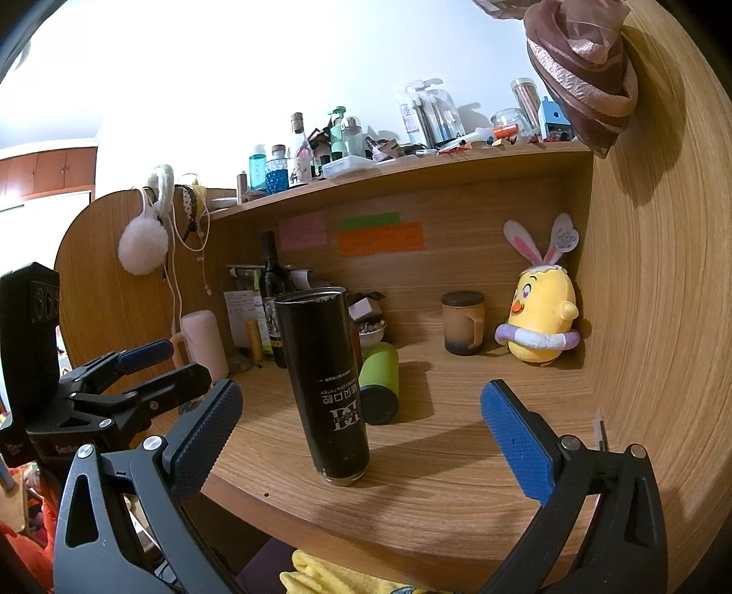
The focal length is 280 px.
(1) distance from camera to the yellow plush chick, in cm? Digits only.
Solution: 39.4
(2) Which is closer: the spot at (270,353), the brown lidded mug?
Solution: brown lidded mug
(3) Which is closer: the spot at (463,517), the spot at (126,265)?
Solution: spot at (463,517)
